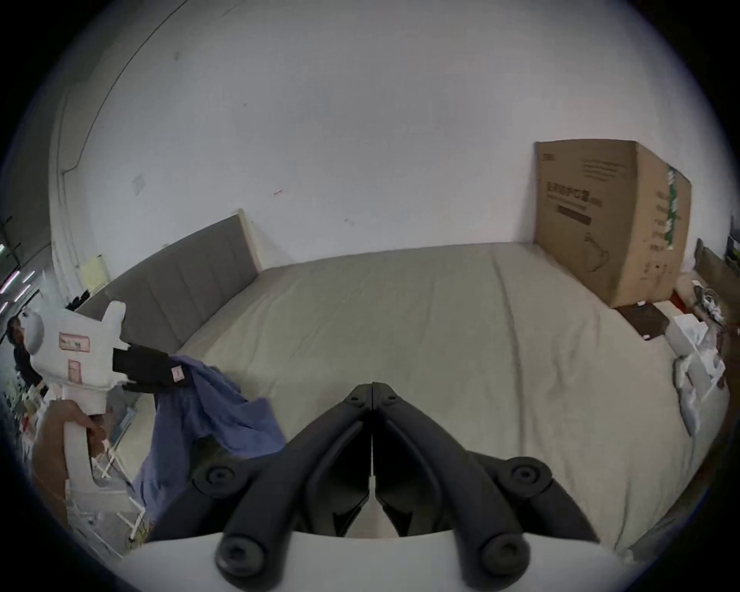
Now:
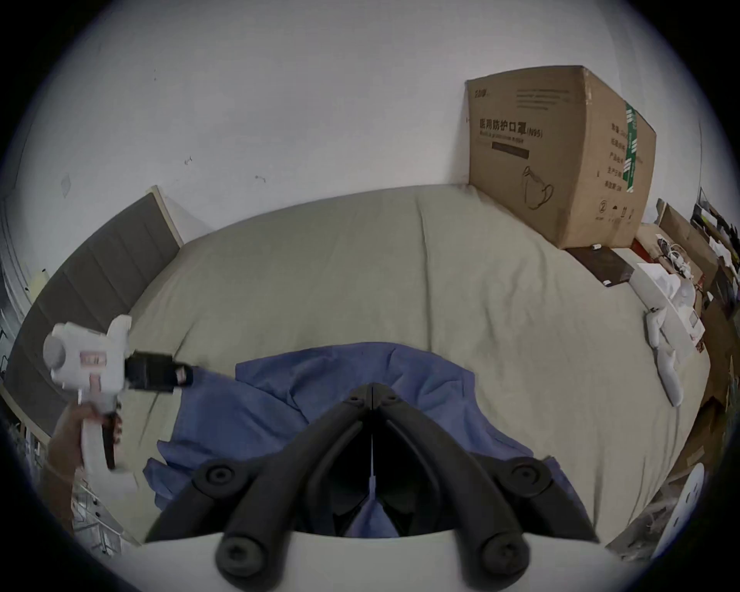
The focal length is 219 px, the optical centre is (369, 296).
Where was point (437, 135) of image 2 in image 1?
[509, 196]
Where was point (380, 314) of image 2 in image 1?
[480, 364]
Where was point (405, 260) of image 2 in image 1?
[493, 319]
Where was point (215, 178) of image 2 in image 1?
[303, 214]
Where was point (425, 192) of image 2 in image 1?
[498, 251]
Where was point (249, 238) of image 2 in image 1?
[340, 278]
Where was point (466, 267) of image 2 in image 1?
[541, 328]
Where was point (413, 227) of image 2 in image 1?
[495, 288]
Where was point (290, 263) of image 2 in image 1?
[392, 311]
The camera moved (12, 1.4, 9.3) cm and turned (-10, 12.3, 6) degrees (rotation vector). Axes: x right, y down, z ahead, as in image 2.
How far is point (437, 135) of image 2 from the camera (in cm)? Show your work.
Same point in image 1: (509, 196)
Lens distortion: too large to triangulate
Estimated depth ≈ 73.3 cm
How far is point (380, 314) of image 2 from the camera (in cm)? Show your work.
Same point in image 1: (480, 364)
Lens distortion: too large to triangulate
Estimated depth ≈ 34.3 cm
